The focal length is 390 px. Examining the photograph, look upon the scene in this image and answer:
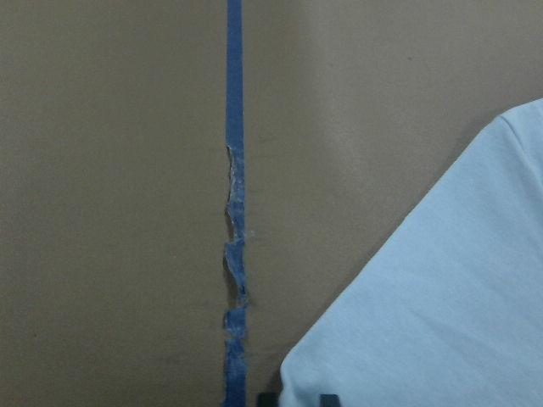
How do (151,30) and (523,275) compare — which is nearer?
(523,275)

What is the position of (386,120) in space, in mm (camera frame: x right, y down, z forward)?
(70, -52, 241)

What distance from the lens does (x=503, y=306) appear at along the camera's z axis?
0.189 m

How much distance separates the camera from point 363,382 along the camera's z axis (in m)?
0.164

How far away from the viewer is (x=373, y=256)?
193mm

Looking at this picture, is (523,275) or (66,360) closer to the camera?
(66,360)

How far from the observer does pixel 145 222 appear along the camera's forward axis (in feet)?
0.619

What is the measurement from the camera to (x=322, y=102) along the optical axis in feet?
0.793

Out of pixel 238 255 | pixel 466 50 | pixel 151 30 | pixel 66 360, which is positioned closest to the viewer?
pixel 66 360

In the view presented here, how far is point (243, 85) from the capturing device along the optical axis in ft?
0.791

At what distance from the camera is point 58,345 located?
0.158 metres

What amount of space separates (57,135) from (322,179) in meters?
0.142

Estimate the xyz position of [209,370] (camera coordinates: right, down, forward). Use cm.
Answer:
(-2.5, 6.7, 16.1)

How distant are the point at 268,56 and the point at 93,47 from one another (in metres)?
0.108

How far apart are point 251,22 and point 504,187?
19.2 cm

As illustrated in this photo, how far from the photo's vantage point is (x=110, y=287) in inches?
6.77

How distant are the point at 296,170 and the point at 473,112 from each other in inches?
5.14

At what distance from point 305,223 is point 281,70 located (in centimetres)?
10.9

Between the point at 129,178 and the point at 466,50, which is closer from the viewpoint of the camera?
the point at 129,178

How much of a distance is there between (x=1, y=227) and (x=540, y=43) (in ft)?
1.236

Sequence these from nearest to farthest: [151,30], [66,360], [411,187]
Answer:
[66,360]
[411,187]
[151,30]

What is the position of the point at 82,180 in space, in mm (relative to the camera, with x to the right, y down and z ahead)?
(-94, -13, 196)

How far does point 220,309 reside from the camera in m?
0.173
